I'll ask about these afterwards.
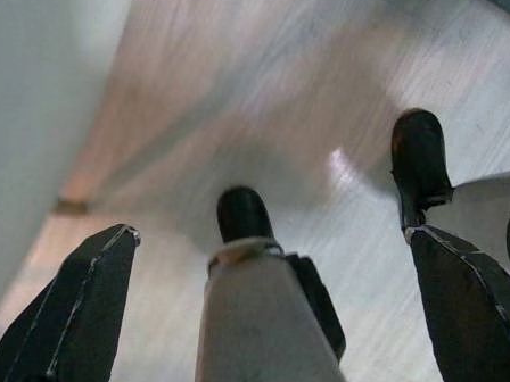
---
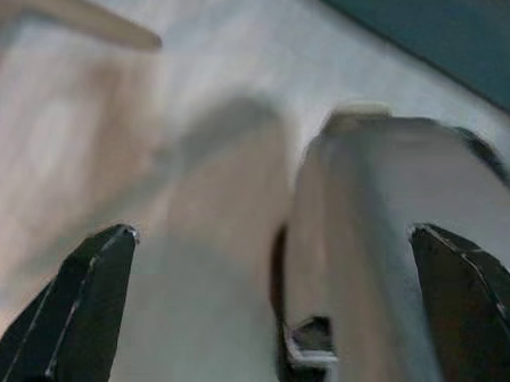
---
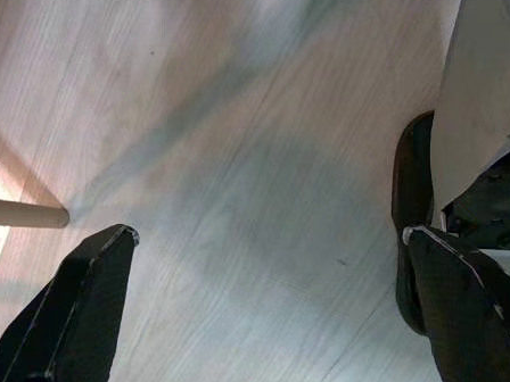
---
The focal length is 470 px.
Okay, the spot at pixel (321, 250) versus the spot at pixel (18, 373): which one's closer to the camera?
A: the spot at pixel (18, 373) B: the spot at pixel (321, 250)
A: the spot at pixel (18, 373)
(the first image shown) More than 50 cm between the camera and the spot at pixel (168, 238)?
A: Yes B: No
A: Yes
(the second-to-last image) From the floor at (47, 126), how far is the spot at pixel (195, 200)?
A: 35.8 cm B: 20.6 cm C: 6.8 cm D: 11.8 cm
B: 20.6 cm
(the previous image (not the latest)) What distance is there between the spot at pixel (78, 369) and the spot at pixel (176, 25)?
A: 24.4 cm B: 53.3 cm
B: 53.3 cm
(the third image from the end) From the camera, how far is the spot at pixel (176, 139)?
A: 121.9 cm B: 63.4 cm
B: 63.4 cm
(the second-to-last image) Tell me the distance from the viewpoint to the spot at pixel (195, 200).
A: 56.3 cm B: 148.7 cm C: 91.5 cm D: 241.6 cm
A: 56.3 cm
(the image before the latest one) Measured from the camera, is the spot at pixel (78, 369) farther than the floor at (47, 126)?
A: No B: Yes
A: No
